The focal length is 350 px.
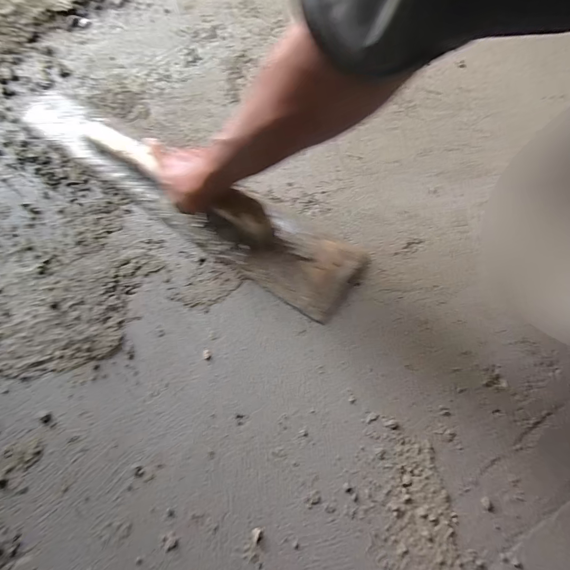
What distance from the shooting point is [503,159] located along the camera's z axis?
1.693ft

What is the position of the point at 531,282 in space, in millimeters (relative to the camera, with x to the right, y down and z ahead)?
(317, -3, 455)

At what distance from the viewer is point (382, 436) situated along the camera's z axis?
40.7 centimetres

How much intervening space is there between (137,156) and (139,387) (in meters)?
0.313

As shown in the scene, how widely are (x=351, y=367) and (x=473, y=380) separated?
144 mm

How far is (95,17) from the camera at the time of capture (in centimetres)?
65.8

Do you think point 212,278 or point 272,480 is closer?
point 272,480

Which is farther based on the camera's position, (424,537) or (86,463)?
(86,463)

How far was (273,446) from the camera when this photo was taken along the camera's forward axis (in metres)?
0.408

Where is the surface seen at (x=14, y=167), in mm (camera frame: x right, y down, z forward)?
(-427, -186, 560)

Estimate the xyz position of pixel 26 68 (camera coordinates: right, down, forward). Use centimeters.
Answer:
(-45.4, -38.0, 62.3)

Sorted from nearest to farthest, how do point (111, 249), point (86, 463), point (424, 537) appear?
point (424, 537)
point (86, 463)
point (111, 249)

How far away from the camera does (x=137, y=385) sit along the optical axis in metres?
0.439

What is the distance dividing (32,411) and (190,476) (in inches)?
8.40

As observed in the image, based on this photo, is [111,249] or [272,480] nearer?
[272,480]

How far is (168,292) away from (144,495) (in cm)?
24.0

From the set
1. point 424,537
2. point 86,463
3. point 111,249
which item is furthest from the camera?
point 111,249

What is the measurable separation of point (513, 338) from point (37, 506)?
59.2 cm

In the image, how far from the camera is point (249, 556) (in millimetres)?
374

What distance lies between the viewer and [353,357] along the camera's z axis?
17.27 inches

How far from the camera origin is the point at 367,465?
39.8 centimetres

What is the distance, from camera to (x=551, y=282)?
0.449 metres

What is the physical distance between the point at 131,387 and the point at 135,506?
0.130 meters
